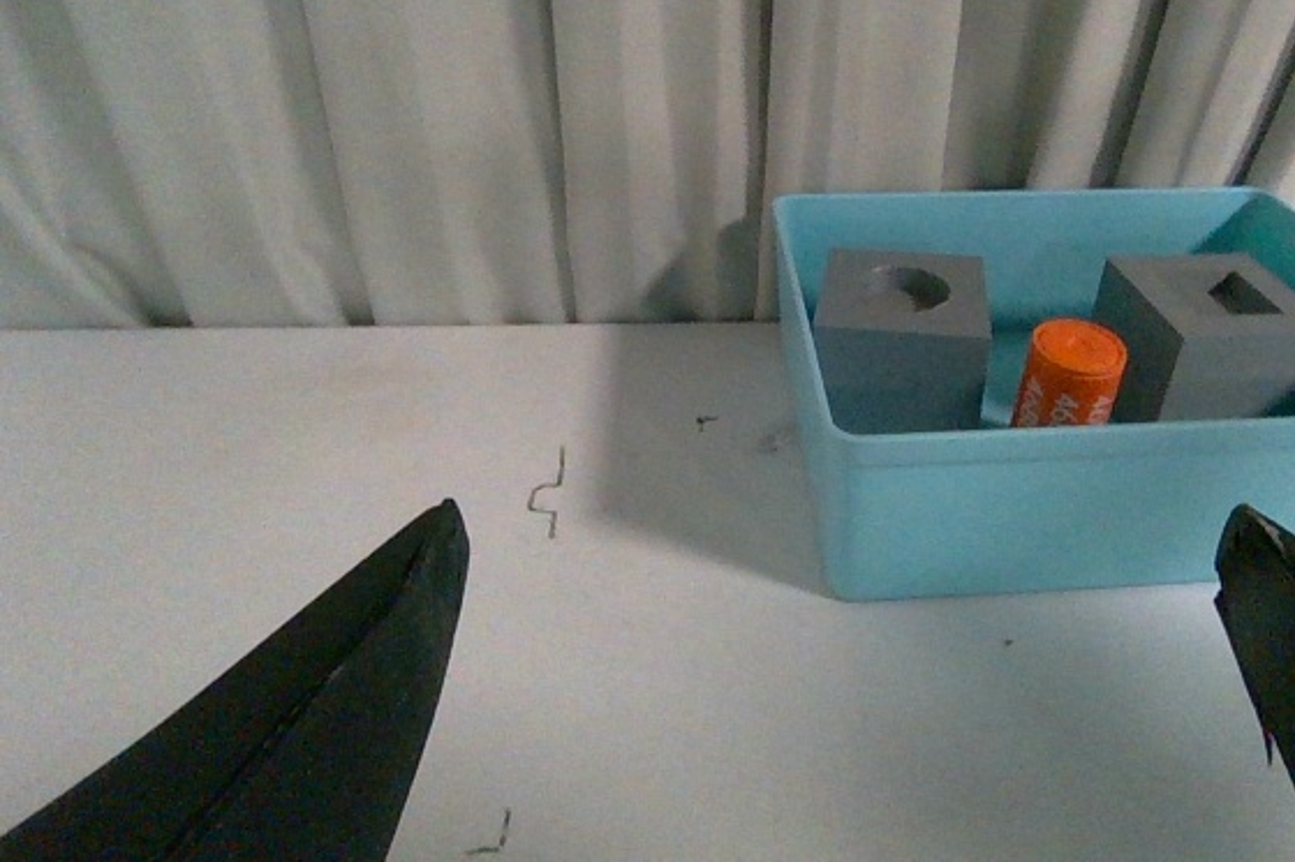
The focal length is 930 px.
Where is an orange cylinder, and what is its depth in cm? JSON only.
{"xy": [1076, 359], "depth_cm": 43.1}
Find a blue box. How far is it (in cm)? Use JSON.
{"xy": [942, 514], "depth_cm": 39.1}
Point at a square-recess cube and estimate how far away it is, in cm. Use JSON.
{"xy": [1226, 340], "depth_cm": 46.8}
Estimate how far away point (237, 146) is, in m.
0.542
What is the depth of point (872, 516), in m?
0.389
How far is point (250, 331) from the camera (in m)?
0.625
